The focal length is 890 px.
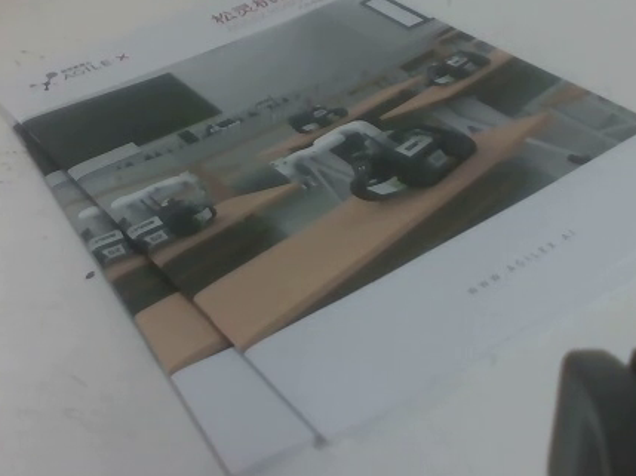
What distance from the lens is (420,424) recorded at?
0.923 feet

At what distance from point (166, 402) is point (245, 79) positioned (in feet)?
0.69

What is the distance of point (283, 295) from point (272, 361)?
32 mm

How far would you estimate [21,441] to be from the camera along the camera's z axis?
0.931 ft

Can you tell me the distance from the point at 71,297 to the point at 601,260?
0.20 meters

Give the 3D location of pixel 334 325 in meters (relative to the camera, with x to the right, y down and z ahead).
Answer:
(0.006, 0.031, 0.315)

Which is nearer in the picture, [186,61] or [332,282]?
[332,282]

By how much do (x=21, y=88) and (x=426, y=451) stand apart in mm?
301

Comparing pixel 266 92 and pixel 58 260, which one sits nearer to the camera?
pixel 58 260

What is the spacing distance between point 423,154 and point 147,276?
0.436ft

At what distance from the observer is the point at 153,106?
43.9cm

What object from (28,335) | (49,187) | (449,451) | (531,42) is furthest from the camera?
(531,42)

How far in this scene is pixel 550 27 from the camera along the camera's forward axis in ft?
1.56

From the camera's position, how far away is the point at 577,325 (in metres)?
0.31

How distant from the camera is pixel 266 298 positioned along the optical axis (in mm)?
327

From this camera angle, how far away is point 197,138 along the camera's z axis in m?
0.41

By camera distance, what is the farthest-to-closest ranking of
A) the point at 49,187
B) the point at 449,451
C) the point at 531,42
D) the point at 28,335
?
the point at 531,42 → the point at 49,187 → the point at 28,335 → the point at 449,451

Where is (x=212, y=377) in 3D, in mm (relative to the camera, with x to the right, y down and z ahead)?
(-35, 47, 299)

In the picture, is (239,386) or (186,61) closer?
(239,386)

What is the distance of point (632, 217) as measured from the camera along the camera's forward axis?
35.4cm

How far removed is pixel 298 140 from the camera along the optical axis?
1.336 feet

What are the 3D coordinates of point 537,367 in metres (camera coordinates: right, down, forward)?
(0.071, 0.042, 0.297)

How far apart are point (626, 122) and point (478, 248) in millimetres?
110
